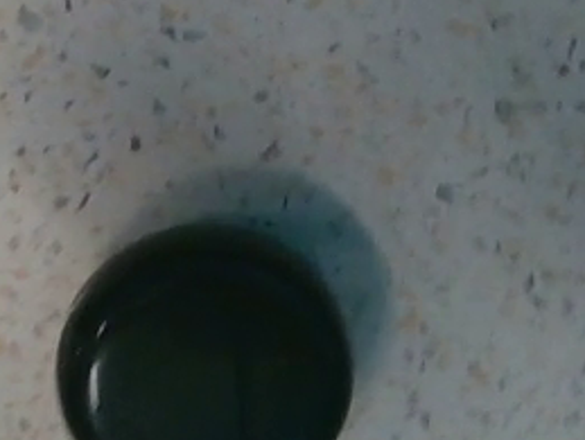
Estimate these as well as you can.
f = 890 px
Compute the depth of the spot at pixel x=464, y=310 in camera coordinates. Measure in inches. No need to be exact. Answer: Approximately 7in
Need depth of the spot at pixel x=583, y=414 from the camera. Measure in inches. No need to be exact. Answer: Approximately 7in
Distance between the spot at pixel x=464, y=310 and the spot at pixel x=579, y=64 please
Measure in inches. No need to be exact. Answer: Approximately 2in
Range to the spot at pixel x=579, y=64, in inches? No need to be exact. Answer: Approximately 6in
